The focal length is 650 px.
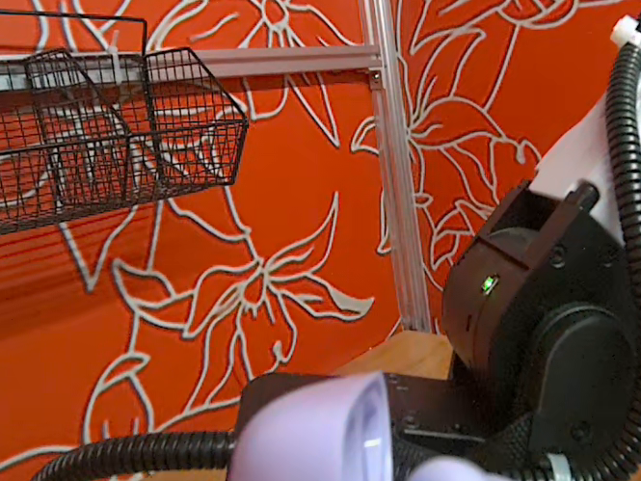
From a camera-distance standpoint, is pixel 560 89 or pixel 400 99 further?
pixel 400 99

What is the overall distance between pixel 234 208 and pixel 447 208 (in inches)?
12.83

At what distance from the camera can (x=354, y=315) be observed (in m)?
0.97

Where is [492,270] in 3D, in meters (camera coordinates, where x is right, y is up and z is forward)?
(0.062, -0.010, 0.224)

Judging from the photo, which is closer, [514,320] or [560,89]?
[514,320]

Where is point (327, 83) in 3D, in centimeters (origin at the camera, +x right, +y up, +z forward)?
(1.7, 21.1, 93.2)

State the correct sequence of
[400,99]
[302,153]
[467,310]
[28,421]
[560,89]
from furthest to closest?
[400,99]
[302,153]
[560,89]
[28,421]
[467,310]

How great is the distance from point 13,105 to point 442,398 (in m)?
0.56

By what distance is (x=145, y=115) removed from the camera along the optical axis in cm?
73.3

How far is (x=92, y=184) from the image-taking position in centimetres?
68.9

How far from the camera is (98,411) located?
73.3 cm

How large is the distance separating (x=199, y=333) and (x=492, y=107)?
470 millimetres

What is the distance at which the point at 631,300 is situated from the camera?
0.19m

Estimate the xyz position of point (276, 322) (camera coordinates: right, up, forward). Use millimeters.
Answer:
(-48, -98, 881)

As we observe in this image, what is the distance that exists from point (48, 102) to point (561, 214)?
0.59 m

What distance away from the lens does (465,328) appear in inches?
8.99

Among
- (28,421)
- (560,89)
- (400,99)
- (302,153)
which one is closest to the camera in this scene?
(28,421)

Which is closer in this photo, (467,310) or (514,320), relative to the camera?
(514,320)

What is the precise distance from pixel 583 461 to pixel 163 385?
643mm

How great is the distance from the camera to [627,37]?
0.22 meters

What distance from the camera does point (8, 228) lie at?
54.5 centimetres

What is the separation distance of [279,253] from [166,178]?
0.687 feet

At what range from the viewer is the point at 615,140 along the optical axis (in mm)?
199
